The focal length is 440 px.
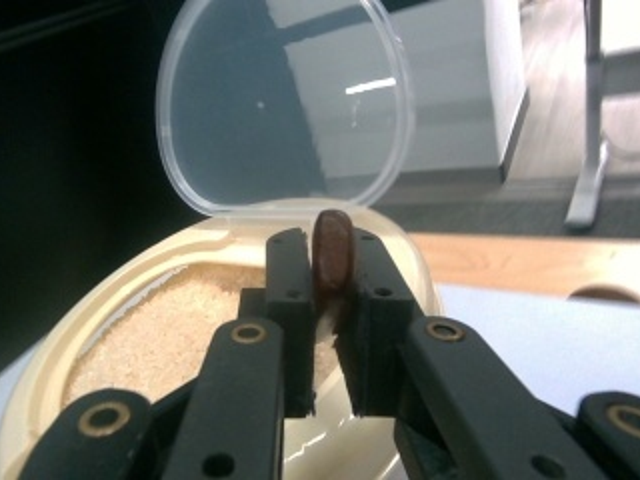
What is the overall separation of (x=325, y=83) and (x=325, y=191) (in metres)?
0.050

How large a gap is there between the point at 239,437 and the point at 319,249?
0.045m

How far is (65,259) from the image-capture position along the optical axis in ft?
3.733

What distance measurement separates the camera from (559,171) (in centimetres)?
176.1

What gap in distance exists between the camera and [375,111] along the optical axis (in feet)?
0.612

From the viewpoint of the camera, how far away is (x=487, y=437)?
5.2 cm

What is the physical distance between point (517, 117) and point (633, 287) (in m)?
1.877

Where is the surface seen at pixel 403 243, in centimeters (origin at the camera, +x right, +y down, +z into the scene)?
(3.6, 0.1, 19.5)

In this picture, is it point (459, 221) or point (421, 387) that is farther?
point (459, 221)

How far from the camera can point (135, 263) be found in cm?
26.1

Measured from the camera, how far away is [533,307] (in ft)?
1.118

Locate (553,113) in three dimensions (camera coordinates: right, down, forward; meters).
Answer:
(1.115, -0.613, 2.189)

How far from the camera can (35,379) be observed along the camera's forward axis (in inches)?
7.51

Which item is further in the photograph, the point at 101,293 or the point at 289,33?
the point at 101,293

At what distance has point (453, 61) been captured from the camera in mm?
1594

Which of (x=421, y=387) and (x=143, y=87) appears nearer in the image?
(x=421, y=387)

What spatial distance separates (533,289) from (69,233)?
1.160 metres

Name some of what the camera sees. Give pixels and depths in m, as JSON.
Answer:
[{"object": "spoon", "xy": [333, 249], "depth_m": 0.088}, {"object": "grain", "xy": [179, 325], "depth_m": 0.225}, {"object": "lid", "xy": [287, 99], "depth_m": 0.215}]
